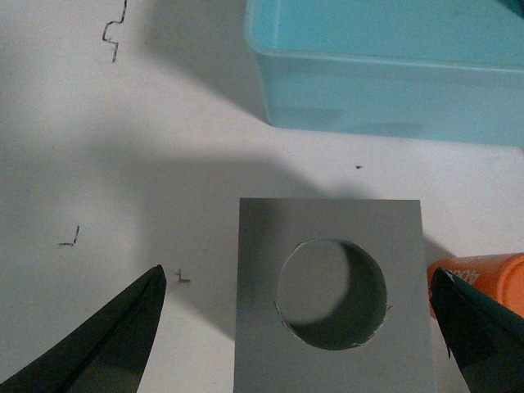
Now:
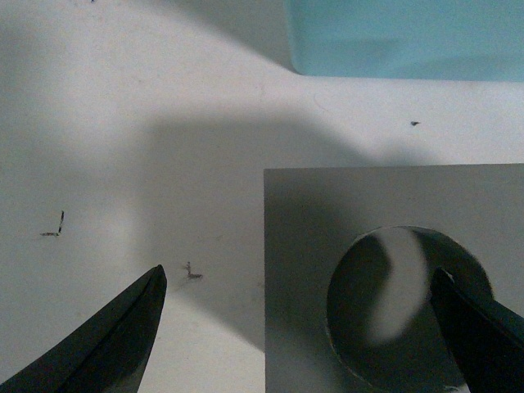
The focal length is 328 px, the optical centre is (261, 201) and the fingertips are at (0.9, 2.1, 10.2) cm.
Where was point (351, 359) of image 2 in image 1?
[296, 329]
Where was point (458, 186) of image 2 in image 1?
[369, 213]
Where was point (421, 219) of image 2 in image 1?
[343, 234]
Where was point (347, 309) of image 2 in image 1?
[293, 295]
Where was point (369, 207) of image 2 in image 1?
[310, 225]
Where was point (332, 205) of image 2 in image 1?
[286, 224]
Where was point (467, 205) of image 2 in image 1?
[373, 226]
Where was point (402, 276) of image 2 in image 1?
[331, 273]
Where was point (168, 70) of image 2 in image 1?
[170, 118]
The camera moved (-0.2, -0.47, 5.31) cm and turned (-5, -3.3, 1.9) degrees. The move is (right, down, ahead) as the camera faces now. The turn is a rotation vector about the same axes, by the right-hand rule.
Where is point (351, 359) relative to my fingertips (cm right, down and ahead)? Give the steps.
Match in image 1: (296, 329)
Lens distortion: small
With the camera's turn undone = (296, 329) rotated by (5, 3.3, -1.9) degrees = (318, 296)
Shift in y = 296 - 359 = -63 px
Pixels from centre = 296 - 201 = 95 px
Depth = (focal length · move down - pixels from centre · move ahead) / shift = (328 · (-0.47) - 95 · 5.31) / (-63) = (-154.16 - 504.45) / (-63) = -658.61 / (-63) = 10.5 cm
Right of the camera = (x - centre x) · depth / focal length = (351 - 261) · 10.5 / 328 = 2.9 cm
Down from the camera = (y - centre y) · depth / focal length = (359 - 201) · 10.5 / 328 = 5.1 cm
Offset = (right, down, depth) - fingertips = (2.9, 5.1, 10.5) - (0.9, 2.1, 10.2) = (2.0, 3.0, 0.3) cm
Between the fingers? no
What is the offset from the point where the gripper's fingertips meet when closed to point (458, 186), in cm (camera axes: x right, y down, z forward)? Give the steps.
Match in image 1: (369, 213)
Lens distortion: small
With the camera's turn undone = (369, 213) rotated by (5, 3.3, -1.9) degrees = (390, 180)
Shift in x = 390 - 458 = -68 px
Pixels from centre = 390 - 261 = 129 px
Depth = (focal length · move right - pixels from centre · move ahead) / shift = (328 · (-0.2) - 129 · 5.31) / (-68) = (-65.6 - 684.99) / (-68) = -750.59 / (-68) = 11.0 cm
Right of the camera = (x - centre x) · depth / focal length = (458 - 261) · 11.0 / 328 = 6.6 cm
Down from the camera = (y - centre y) · depth / focal length = (186 - 201) · 11.0 / 328 = -0.5 cm
Offset = (right, down, depth) - fingertips = (6.6, -0.5, 11.0) - (0.9, 2.1, 10.2) = (5.7, -2.6, 0.8) cm
Between the fingers? no
